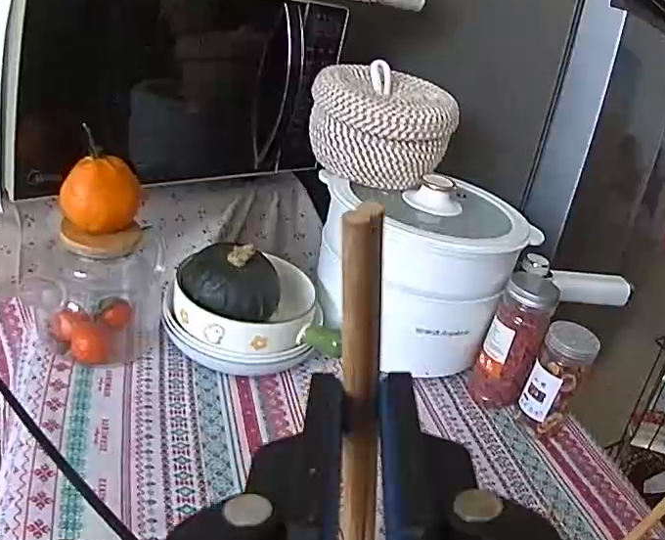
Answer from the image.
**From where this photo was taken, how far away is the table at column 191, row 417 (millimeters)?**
533

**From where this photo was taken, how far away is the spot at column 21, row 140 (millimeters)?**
543

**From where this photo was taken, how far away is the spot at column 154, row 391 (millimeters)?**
549

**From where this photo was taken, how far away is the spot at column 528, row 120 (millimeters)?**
799

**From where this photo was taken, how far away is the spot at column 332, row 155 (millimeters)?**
649

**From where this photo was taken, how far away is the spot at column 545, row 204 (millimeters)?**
808

